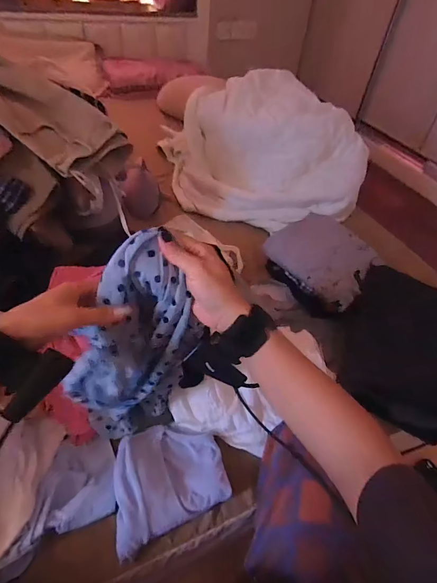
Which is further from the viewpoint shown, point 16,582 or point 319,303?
point 319,303

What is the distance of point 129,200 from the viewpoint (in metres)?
1.037

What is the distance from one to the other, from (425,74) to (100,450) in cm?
200.6

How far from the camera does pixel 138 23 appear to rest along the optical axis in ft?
6.108

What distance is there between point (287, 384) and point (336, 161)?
873 millimetres

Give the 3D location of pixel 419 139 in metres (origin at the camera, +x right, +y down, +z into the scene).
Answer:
(1.024, -0.776, 1.749)

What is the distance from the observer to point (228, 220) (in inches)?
41.25

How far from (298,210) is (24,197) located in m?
0.695

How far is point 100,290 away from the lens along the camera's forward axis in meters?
0.353

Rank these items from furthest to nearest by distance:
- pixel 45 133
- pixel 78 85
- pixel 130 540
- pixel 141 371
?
pixel 78 85 > pixel 45 133 > pixel 130 540 > pixel 141 371

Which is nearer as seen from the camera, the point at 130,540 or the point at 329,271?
the point at 130,540

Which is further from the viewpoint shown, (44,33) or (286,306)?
(44,33)

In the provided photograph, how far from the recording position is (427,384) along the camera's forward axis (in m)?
0.649

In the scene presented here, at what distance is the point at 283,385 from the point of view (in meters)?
0.348

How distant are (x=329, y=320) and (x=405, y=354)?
6.47 inches

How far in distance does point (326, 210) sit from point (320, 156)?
15.7cm

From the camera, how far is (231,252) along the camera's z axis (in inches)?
36.55

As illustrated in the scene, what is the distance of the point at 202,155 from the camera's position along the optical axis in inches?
47.10

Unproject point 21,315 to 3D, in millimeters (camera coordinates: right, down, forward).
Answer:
(-176, 21, 305)

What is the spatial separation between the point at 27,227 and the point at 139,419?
1.462 ft

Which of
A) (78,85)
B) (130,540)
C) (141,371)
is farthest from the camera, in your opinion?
(78,85)

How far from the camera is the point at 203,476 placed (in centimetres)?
55.1

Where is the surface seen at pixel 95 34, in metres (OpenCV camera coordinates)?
(-0.661, -1.381, 1.843)
